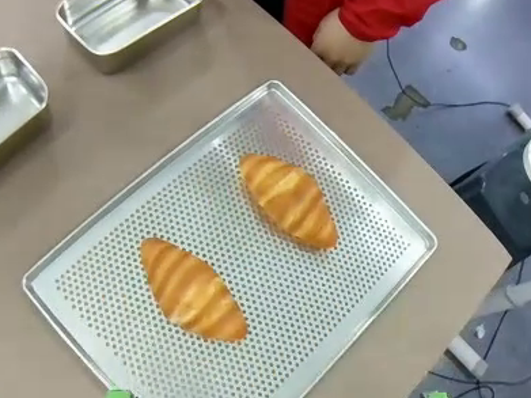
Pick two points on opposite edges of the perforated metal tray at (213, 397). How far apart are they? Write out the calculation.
True size ≈ 30.9 cm
Edge pixels: (138, 178), (328, 369)
Size in the image = √((328 - 138)² + (369 - 178)²) = 269 px
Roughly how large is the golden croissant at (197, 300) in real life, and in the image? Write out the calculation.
True size ≈ 14.5 cm
Edge pixels: (141, 244), (237, 340)
Size in the image = √((237 - 141)² + (340 - 244)²) = 136 px
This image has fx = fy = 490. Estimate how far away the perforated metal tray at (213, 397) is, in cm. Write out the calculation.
Depth = focal length × true size / size in the image = 490 × 30.9 / 269 = 56.3 cm
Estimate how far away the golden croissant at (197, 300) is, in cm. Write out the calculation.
Depth = focal length × true size / size in the image = 490 × 14.5 / 136 = 52.2 cm
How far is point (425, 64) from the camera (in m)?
1.854
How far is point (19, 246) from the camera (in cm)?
50.9
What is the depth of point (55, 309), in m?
0.501
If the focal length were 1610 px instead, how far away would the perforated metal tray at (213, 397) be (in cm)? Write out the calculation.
Depth = focal length × true size / size in the image = 1610 × 30.9 / 269 = 184.9 cm
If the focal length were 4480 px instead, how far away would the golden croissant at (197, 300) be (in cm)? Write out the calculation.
Depth = focal length × true size / size in the image = 4480 × 14.5 / 136 = 477.6 cm
